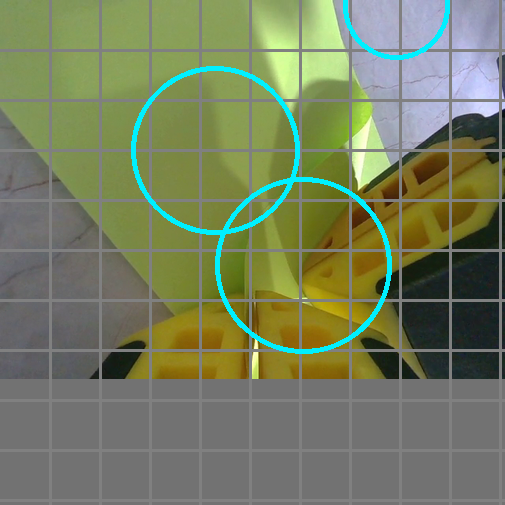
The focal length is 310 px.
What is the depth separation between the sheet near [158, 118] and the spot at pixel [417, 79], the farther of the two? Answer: around 51 millimeters
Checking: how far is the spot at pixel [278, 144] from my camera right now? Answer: around 94 millimeters
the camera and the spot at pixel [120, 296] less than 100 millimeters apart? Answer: yes
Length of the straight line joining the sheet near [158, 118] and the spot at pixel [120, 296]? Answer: around 45 millimeters
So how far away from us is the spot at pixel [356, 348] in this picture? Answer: around 60 millimeters
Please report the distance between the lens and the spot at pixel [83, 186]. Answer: around 70 millimeters
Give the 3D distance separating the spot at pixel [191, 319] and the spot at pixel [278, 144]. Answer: around 54 millimeters
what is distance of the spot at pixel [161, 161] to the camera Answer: around 78 millimeters
